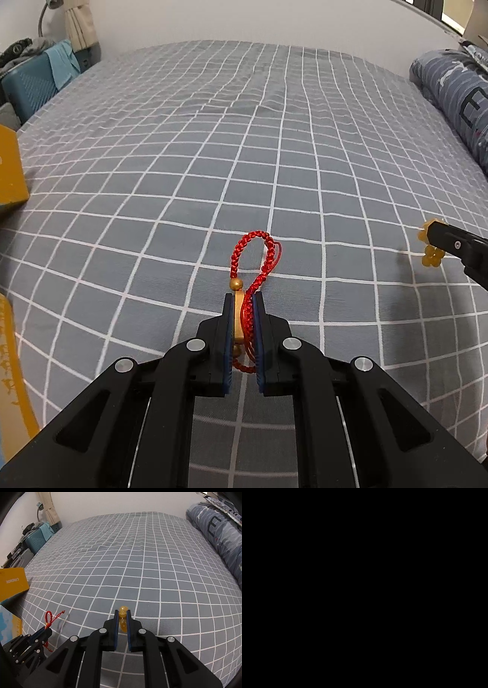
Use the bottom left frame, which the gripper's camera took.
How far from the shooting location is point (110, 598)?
0.688 ft

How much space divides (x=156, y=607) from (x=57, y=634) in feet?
0.763

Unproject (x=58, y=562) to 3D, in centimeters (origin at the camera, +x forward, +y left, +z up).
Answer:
(36.1, 31.8, 13.7)

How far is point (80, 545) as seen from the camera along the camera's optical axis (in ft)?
1.422

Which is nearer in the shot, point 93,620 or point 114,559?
point 93,620

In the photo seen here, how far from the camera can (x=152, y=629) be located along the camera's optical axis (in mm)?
156

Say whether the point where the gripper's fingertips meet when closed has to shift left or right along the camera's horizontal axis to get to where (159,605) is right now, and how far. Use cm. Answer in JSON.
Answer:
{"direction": "right", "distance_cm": 7.5}

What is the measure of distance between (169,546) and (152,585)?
0.843 feet

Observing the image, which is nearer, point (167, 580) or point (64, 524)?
point (167, 580)

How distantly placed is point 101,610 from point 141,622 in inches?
3.43

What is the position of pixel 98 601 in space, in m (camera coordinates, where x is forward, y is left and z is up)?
(0.208, 0.056, -0.025)

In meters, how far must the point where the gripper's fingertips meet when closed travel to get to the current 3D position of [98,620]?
0.075

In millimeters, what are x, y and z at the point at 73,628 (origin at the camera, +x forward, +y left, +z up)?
(168, 107, -83)

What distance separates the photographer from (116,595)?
0.696 ft

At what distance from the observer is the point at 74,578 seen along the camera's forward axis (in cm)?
26.9

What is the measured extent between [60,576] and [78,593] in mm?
141

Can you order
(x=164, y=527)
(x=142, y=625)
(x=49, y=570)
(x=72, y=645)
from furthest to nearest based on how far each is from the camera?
1. (x=164, y=527)
2. (x=49, y=570)
3. (x=142, y=625)
4. (x=72, y=645)

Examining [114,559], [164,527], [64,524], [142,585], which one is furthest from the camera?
[64,524]

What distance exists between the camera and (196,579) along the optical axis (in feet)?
0.718

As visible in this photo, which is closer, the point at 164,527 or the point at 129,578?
the point at 129,578

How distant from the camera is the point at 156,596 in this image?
0.201 meters

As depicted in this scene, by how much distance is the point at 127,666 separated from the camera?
119mm

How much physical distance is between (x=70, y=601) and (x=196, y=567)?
1.377ft

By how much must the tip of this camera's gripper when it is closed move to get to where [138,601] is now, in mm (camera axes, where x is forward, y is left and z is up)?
(68, -31, 12)

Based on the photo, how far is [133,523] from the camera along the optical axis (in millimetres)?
525

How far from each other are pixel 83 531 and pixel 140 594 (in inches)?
27.39

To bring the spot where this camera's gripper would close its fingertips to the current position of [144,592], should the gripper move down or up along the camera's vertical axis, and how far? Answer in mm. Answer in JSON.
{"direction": "up", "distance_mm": 32}
